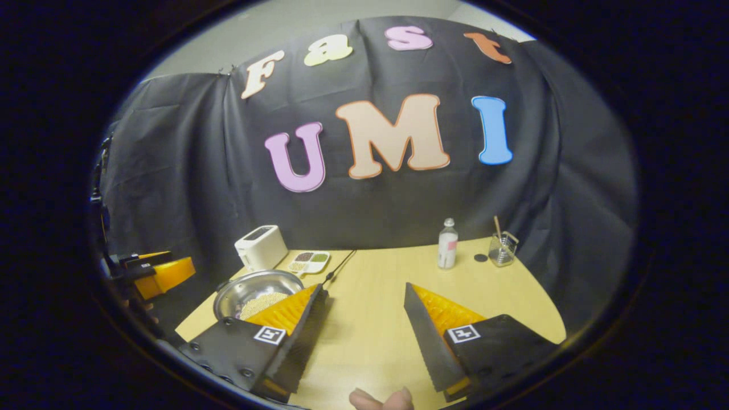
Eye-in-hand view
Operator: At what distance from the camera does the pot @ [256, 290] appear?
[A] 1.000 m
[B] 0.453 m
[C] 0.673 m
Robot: B
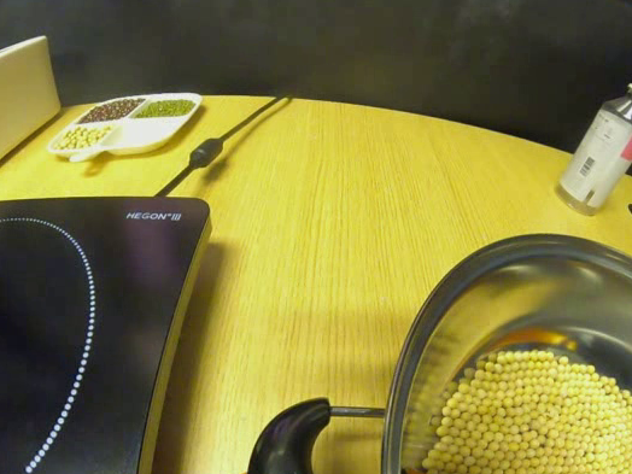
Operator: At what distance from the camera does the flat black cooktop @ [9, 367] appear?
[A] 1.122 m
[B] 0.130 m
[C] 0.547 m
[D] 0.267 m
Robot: B
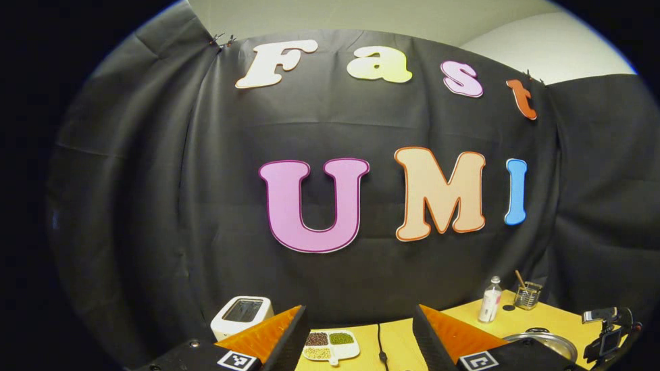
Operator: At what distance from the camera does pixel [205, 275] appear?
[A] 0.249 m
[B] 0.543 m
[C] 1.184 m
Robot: B
